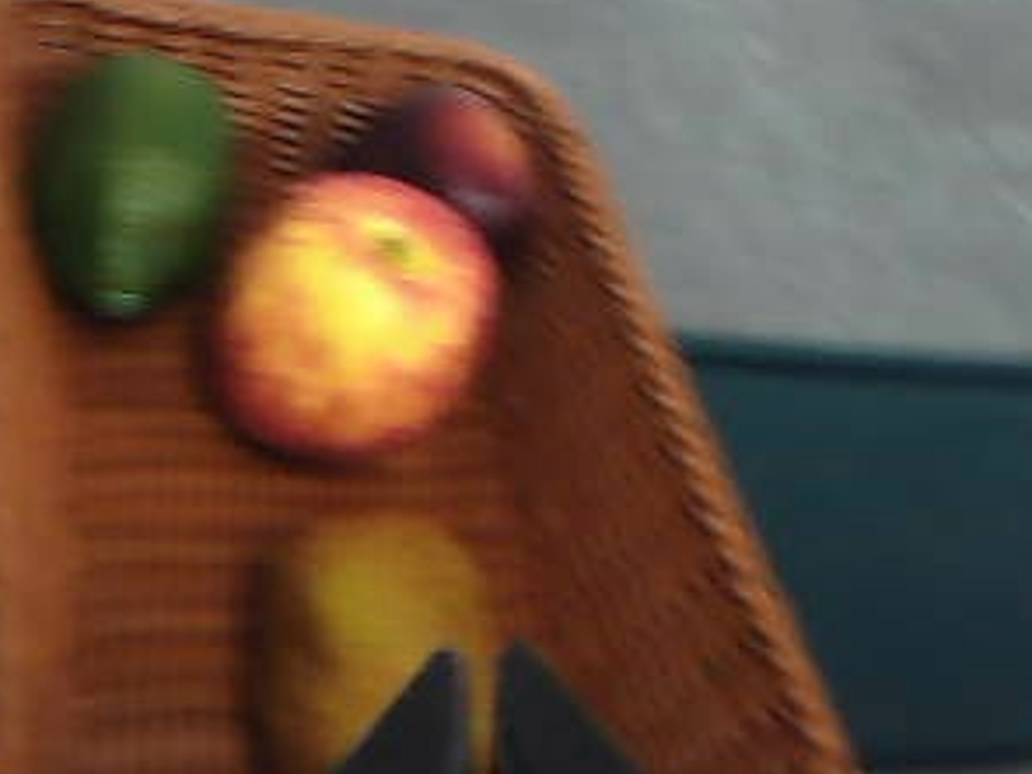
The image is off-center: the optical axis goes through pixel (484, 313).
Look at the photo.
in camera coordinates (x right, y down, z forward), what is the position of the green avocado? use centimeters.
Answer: -9.2, -3.4, 41.0
